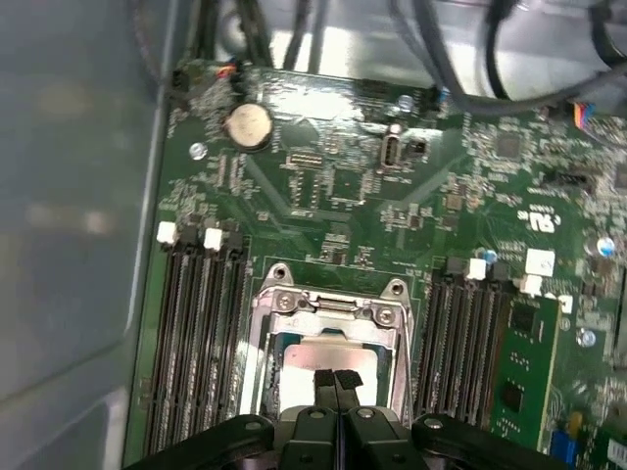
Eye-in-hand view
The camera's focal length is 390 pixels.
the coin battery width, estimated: 20 millimeters.
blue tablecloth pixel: Not visible.
